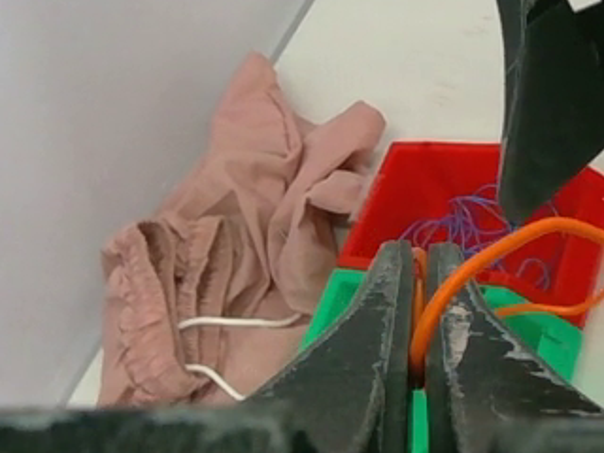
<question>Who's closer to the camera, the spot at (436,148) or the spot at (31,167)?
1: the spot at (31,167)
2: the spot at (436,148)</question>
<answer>2</answer>
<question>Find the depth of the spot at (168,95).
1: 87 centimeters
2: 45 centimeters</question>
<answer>1</answer>
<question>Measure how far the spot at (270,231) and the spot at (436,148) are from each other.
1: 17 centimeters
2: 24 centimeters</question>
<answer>1</answer>
